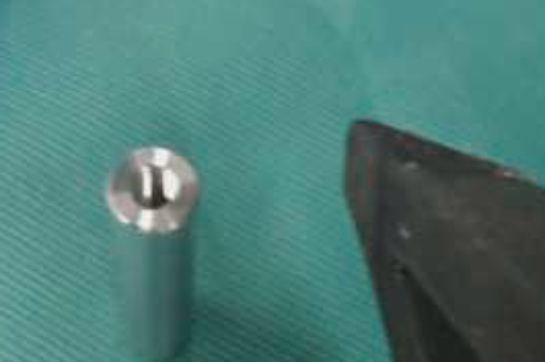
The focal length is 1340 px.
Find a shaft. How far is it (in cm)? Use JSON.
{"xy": [155, 249], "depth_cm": 17.0}
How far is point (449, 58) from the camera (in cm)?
23.2
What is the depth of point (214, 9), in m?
0.24
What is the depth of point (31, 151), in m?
0.23
